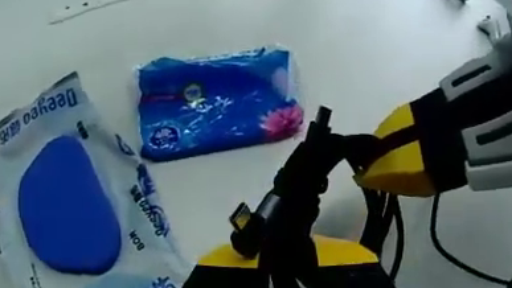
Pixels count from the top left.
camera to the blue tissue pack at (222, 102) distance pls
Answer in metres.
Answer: Around 0.223 metres.
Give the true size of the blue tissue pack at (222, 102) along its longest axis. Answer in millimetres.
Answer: Around 128 millimetres.
